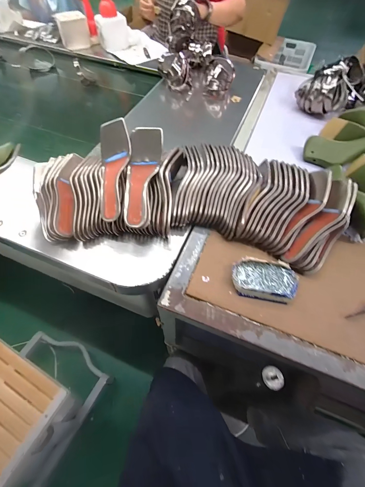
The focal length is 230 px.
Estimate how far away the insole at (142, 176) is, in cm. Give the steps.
Opposite edges: (147, 127), (138, 228)
Actual size: about 23.1 cm
Size in the image = sqrt((147 - 138)^2 + (228 - 127)^2) = 101 px
Depth = focal length * actual size / size in the image = 230 * 23.1 / 101 = 52.6 cm
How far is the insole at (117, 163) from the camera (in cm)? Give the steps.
Opposite edges: (115, 119), (116, 220)
Actual size: about 23.5 cm
Size in the image = sqrt((116 - 115)^2 + (220 - 119)^2) = 101 px
Depth = focal length * actual size / size in the image = 230 * 23.5 / 101 = 53.5 cm
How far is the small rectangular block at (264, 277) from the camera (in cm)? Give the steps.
Opposite edges: (231, 273), (298, 285)
Actual size: about 14.5 cm
Size in the image = sqrt((298 - 231)^2 + (285 - 273)^2) = 68 px
Depth = focal length * actual size / size in the image = 230 * 14.5 / 68 = 49.0 cm
